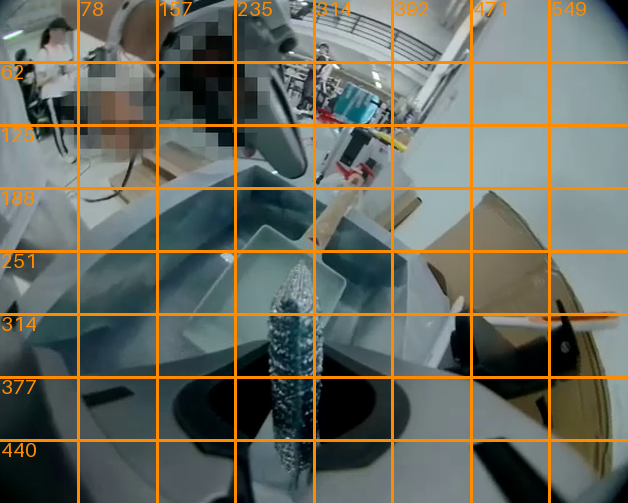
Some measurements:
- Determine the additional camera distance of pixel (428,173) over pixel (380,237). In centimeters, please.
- 51.9 cm.
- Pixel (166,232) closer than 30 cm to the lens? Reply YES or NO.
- YES.
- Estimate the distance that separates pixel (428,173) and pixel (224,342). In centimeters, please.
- 112.8 cm.
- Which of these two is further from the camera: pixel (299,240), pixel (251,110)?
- Pixel (299,240).
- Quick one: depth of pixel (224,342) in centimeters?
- 20.5 cm.
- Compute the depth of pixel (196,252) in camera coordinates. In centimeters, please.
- 26.7 cm.
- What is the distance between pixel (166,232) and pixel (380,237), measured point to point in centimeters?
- 33.9 cm.
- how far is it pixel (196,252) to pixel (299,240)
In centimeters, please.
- 18.4 cm.
